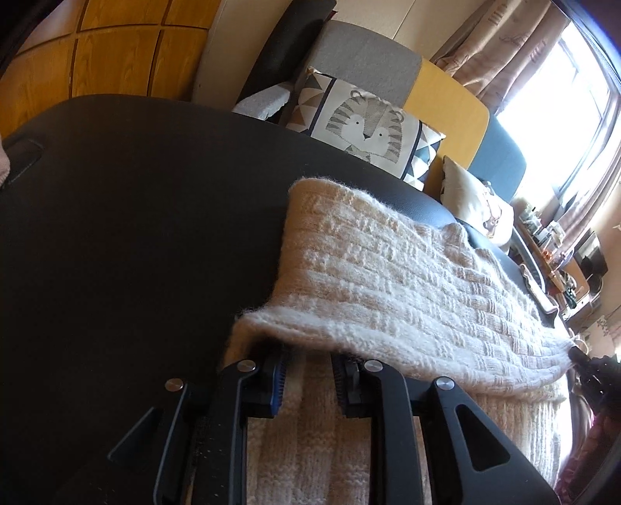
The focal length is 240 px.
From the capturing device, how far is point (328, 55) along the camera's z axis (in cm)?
59.3

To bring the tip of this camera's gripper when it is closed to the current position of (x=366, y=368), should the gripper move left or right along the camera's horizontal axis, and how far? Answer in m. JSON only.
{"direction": "right", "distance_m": 0.023}

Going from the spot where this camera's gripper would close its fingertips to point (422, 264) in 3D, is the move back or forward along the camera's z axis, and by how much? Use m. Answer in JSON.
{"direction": "forward", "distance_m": 0.038}

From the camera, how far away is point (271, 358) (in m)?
0.087

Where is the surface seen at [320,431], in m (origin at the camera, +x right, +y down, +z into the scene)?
(0.007, 0.080, 0.088)

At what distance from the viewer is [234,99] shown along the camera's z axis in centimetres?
92.0

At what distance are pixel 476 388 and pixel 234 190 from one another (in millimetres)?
238

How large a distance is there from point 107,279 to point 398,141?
0.780m

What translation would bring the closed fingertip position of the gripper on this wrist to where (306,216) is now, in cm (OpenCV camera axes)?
(0.0, -6.1, 2.1)

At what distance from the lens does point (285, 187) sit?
0.219 metres

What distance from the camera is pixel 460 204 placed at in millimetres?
708

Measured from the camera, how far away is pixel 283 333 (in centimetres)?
9.3

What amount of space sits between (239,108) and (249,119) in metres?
0.125

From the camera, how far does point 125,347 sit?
89 mm

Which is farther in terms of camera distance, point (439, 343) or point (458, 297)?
point (458, 297)

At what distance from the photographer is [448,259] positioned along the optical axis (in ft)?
0.658

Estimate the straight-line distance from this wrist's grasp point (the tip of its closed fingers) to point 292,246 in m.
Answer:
0.043

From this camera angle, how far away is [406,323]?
12.2 cm

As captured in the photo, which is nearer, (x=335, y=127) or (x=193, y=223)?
(x=193, y=223)

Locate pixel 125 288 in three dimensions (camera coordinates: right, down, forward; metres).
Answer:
(-0.104, 0.017, 0.107)

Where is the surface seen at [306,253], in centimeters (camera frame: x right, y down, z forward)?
(0.0, -0.2, 13.3)

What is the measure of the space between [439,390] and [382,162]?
720mm

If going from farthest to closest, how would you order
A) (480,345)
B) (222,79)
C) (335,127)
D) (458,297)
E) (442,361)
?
(222,79), (335,127), (458,297), (480,345), (442,361)

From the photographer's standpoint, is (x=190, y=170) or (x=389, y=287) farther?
(x=190, y=170)

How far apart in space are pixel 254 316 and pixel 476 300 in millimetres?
188

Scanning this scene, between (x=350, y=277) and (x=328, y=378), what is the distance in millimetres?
55

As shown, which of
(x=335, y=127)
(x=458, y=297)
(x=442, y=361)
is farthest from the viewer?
(x=335, y=127)
